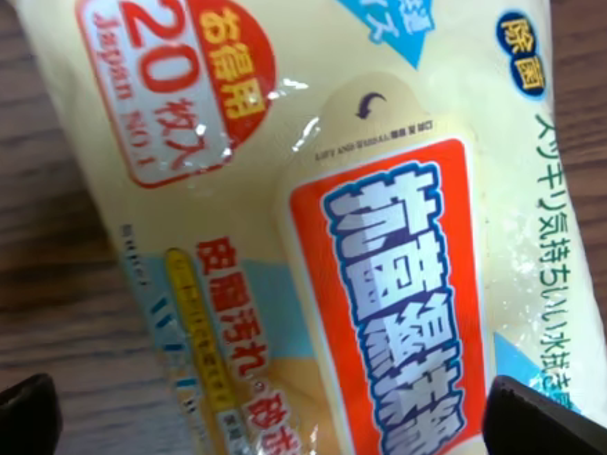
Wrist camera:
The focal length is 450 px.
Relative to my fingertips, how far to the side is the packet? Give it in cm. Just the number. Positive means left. -0.7
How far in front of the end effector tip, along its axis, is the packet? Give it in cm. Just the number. 1.4
